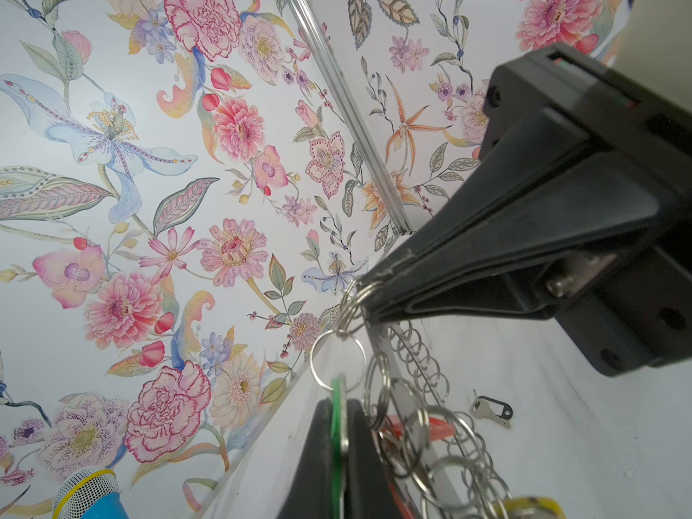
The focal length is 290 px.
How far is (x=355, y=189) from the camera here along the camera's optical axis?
0.876 meters

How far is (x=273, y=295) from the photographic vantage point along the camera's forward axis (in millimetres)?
695

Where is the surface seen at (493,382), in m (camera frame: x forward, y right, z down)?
(0.437, 0.215, 0.168)

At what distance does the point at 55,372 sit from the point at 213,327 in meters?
0.236

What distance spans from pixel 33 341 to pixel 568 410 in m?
0.739

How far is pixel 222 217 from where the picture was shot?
2.019 ft

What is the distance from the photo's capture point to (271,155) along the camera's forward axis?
695 mm

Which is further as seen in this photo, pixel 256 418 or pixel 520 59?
pixel 256 418

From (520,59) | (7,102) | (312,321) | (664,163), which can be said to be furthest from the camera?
(312,321)

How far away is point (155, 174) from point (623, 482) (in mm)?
760

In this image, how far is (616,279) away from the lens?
0.103 meters

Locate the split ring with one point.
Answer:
(337, 363)

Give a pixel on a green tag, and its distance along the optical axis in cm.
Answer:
(338,418), 8.5 cm

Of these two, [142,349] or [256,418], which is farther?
[256,418]

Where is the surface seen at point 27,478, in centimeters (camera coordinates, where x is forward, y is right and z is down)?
(41.5, -45.9, 29.6)

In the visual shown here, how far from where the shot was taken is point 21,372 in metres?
0.414

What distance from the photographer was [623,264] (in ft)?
0.314

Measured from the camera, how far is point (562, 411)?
36.8 centimetres

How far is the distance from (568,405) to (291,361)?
537mm
